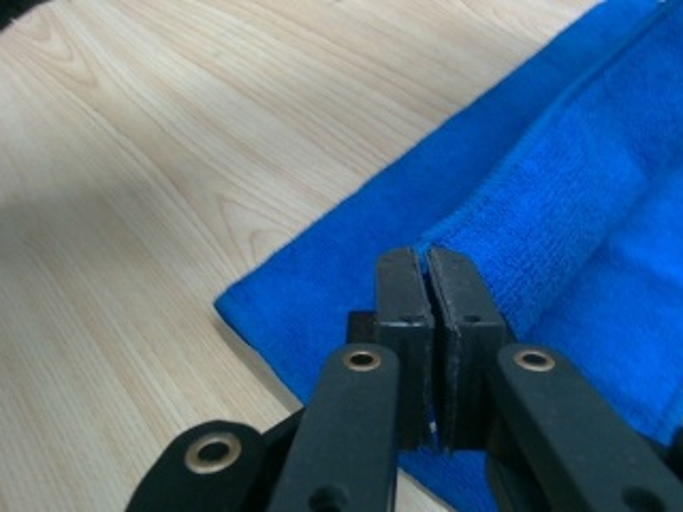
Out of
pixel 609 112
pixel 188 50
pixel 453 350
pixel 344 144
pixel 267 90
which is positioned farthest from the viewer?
pixel 188 50

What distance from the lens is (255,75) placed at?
0.943 ft

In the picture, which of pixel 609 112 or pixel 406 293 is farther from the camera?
pixel 609 112

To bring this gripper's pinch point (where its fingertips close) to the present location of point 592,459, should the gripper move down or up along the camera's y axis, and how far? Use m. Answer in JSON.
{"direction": "down", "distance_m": 0.016}

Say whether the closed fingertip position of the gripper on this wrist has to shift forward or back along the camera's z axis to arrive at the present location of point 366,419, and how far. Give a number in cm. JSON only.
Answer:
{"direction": "back", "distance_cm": 5.3}

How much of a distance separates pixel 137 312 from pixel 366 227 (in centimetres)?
9.9

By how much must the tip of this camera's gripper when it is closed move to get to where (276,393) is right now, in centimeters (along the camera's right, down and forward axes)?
(-4.0, 4.2, 5.3)

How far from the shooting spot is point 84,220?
225 millimetres

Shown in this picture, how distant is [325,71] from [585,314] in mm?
205

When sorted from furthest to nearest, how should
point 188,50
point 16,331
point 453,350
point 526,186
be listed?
point 188,50 > point 16,331 > point 526,186 > point 453,350

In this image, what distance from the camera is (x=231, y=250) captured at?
0.205 meters

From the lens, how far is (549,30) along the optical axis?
291mm

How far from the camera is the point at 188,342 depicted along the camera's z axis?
180 millimetres

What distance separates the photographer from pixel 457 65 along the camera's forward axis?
27.5cm

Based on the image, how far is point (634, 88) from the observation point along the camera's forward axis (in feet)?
0.580

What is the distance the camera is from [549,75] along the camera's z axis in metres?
0.255

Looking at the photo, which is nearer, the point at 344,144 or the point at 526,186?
the point at 526,186

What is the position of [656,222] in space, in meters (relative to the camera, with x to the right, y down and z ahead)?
(0.134, -0.014, 0.186)

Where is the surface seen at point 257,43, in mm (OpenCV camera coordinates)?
(-55, -140, 311)

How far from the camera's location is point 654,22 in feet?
0.608

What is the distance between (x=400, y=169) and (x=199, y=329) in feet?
0.378

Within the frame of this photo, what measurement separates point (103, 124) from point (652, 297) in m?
0.285

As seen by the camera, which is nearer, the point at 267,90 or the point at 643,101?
the point at 643,101

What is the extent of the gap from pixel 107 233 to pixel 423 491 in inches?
6.88

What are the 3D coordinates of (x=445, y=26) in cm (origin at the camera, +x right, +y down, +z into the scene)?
(6.9, -15.3, 30.4)

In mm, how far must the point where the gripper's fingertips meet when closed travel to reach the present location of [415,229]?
90

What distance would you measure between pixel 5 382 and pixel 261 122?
0.163 metres
